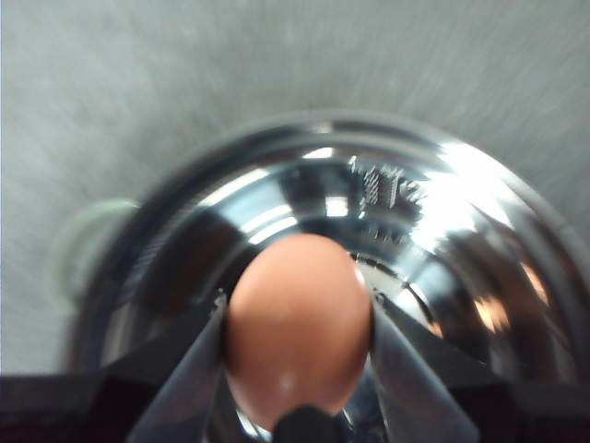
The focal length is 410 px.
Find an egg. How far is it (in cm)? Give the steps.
Position in the image: (298, 322)
Edges: (225, 331), (370, 331)
Apparent span = 370 − 225 = 145 px
Actual span ≈ 4.1 cm
Depth = focal length × actual span ÷ apparent span = 410 × 4.1 ÷ 145 = 11.6 cm
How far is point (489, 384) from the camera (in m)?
0.077
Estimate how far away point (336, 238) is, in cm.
24.6
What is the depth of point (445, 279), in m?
0.235
